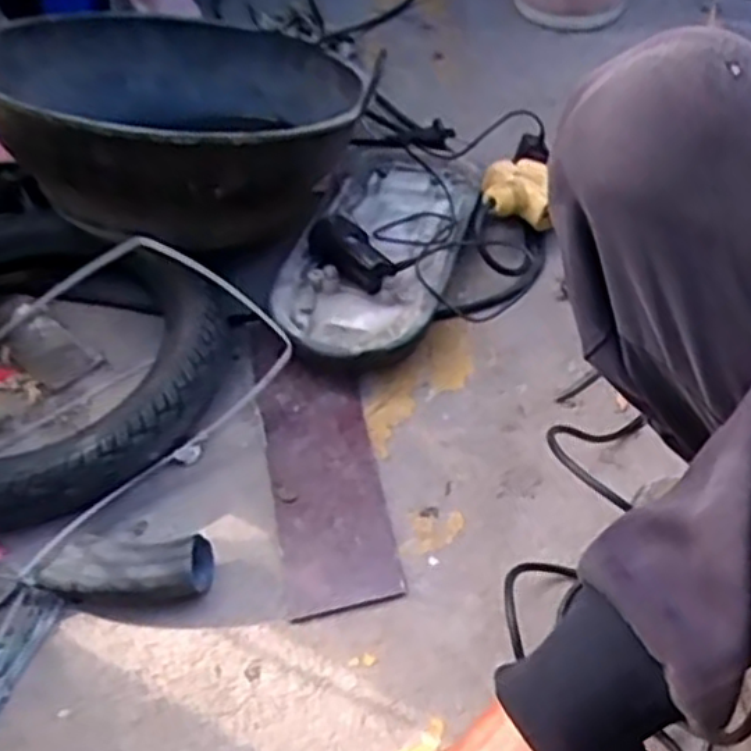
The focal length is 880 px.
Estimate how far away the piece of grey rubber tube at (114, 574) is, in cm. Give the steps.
Edge pixels: (35, 574), (214, 569)
Actual size ≈ 13.5 cm
Apparent size = √((214 − 35)² + (574 − 569)²) = 179 px
Distance from the camera = focal length × actual size ÷ apparent size = 880 × 13.5 ÷ 179 = 66.4 cm
